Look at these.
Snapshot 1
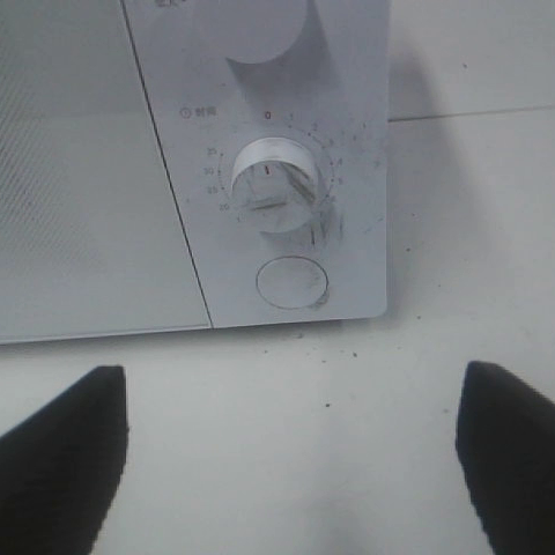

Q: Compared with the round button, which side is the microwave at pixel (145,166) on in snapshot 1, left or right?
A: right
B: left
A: B: left
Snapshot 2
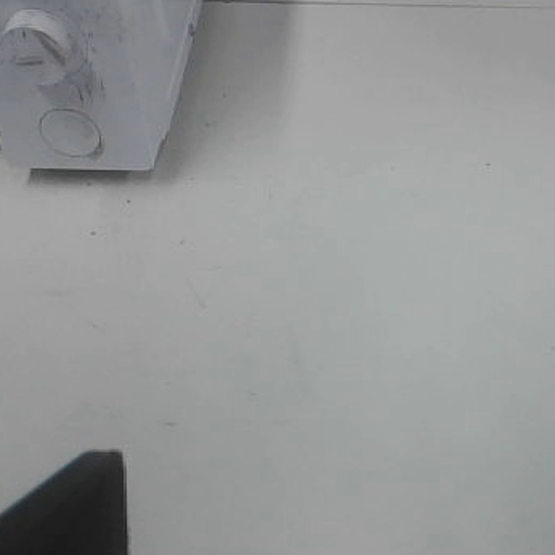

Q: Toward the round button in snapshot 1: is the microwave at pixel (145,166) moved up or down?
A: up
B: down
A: B: down
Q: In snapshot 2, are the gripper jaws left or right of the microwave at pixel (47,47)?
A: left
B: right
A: B: right
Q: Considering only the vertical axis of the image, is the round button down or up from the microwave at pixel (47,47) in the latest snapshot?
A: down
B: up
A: A: down
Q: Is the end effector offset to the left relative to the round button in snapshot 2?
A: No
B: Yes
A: A: No
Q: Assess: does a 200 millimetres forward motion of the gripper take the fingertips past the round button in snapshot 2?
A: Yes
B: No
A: B: No
